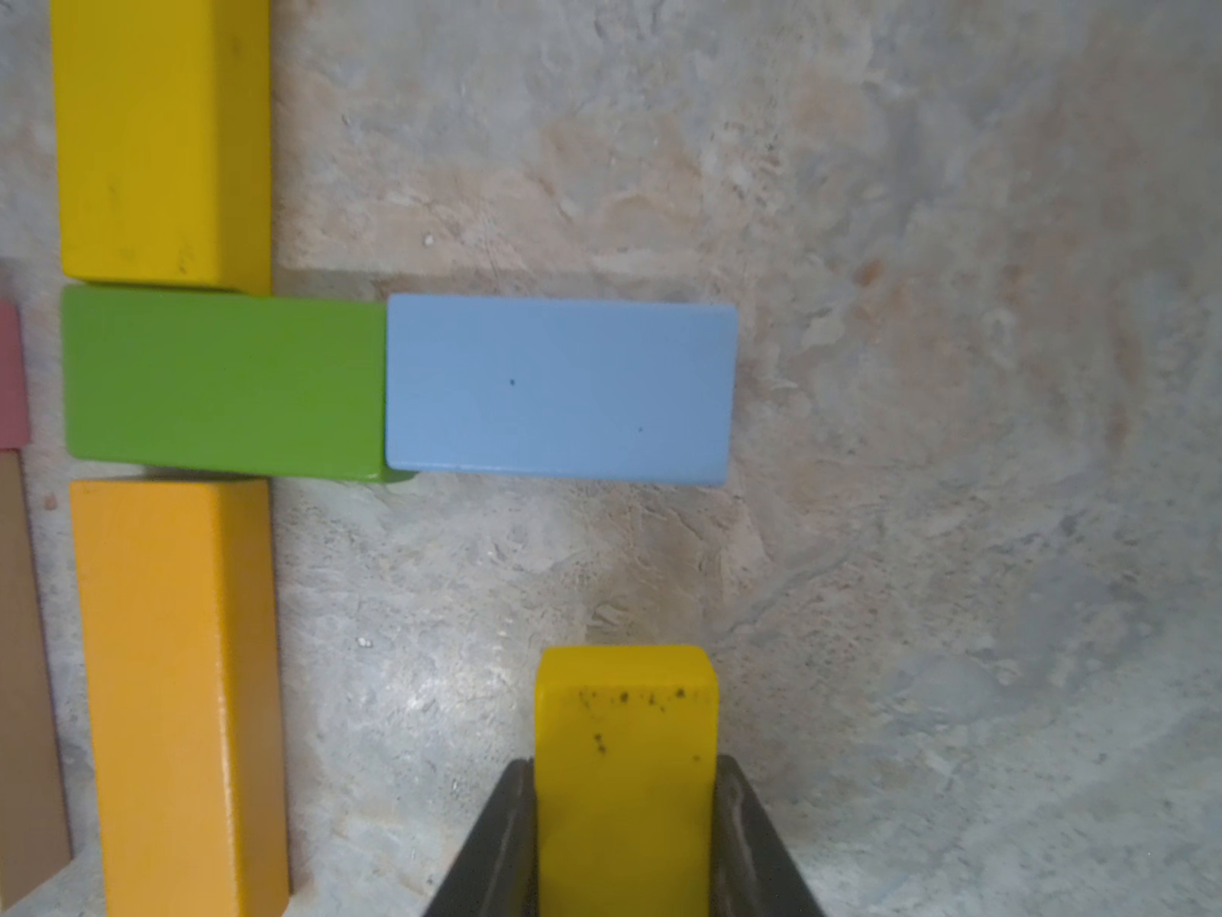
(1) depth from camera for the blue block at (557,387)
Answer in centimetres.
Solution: Around 9.0 cm.
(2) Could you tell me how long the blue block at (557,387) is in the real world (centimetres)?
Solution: Approximately 6.1 cm.
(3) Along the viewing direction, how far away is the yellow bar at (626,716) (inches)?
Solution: Roughly 3.2 in from the viewpoint.
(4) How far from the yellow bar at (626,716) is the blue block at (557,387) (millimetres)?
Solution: Estimated: 52 mm.
